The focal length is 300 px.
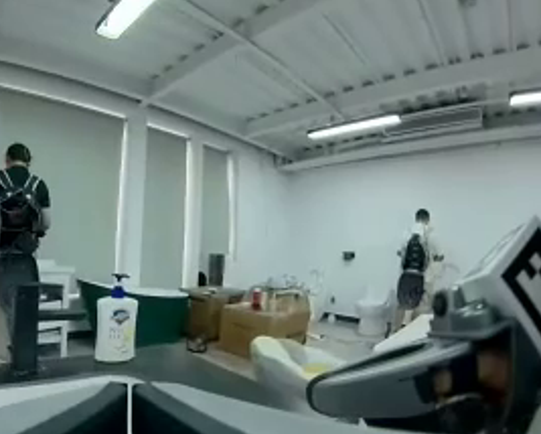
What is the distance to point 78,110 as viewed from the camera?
109.68 inches

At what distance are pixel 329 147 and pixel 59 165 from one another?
14.205 feet

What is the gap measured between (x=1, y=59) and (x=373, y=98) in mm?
3935

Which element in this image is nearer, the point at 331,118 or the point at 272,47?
the point at 272,47

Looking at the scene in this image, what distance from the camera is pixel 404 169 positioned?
502.1 cm

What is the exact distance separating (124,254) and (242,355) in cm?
165.9

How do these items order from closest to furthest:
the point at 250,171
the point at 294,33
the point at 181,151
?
the point at 294,33, the point at 181,151, the point at 250,171

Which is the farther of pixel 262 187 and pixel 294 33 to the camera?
pixel 262 187

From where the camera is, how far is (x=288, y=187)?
19.528 ft

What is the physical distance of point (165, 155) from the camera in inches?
147.29

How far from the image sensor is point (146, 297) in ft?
9.025

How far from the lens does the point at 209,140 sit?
4397 mm

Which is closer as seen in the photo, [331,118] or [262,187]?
[331,118]

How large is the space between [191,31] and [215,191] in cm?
235.8

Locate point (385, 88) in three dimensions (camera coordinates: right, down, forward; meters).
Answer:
(1.370, -1.418, 3.613)

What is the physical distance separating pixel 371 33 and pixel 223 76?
1548 mm

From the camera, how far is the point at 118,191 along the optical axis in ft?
10.436

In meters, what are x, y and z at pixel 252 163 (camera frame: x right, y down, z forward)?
(-0.275, -0.878, 5.173)

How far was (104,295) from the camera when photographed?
2276 mm

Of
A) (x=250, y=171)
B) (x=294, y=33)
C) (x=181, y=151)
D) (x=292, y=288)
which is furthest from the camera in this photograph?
(x=250, y=171)

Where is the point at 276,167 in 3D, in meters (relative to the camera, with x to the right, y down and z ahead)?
(0.124, -0.889, 5.782)

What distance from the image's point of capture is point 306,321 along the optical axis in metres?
3.369

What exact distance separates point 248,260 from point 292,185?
1764 mm
